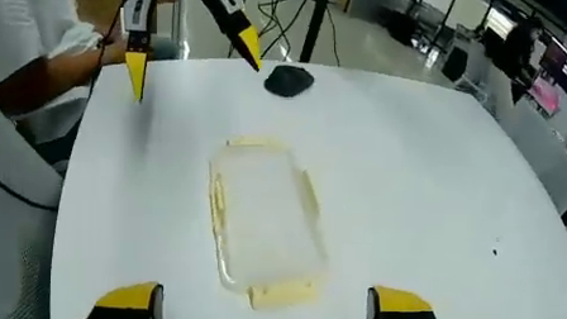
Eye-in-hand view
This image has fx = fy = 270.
**Question:** How broad is the black mouse?
**Answer:** From the image, the width of the black mouse is estimated at 75 mm.

**Question:** I want to know how far the black mouse is from the camera.
**Answer:** The photo places the black mouse at a depth of 445 mm.

